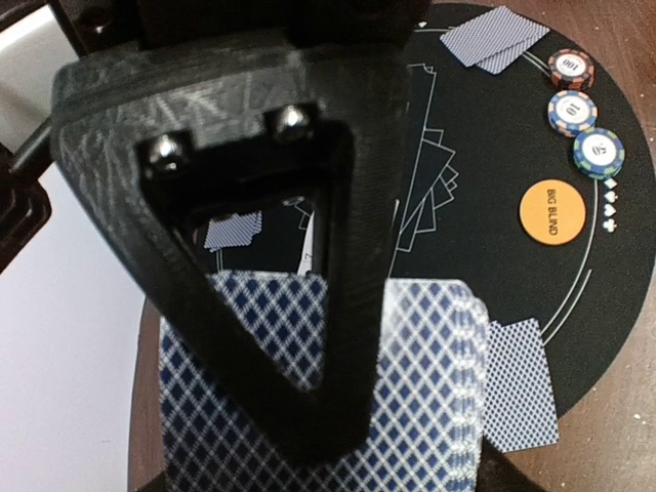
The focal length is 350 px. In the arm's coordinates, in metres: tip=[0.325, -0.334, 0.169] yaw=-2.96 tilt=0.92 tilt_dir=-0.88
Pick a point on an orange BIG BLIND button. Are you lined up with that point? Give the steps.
Orange BIG BLIND button: at (551, 207)
Spot straight below the gripper: (340, 435)
Gap right in the image ≈ 0.083 m
Gap up in the image ≈ 0.123 m
Image right, in the arm's axes = (cos(yaw), sin(yaw)) = (cos(-2.96), sin(-2.96)) = (-0.984, -0.181)
Image up, in the arm's axes = (-sin(yaw), cos(yaw)) = (0.181, -0.984)
Move = gap right × image right + gap up × image up = 0.083 × (-0.984, -0.181) + 0.123 × (0.181, -0.984) = (-0.059, -0.136) m
Goal = tip + move = (0.325, -0.334) + (-0.059, -0.136) = (0.266, -0.470) m
Length of the move = √((-0.059)² + (-0.136)²) = 0.148 m
Lined up (within 0.02 m)? 0.148 ≥ 0.02, so no
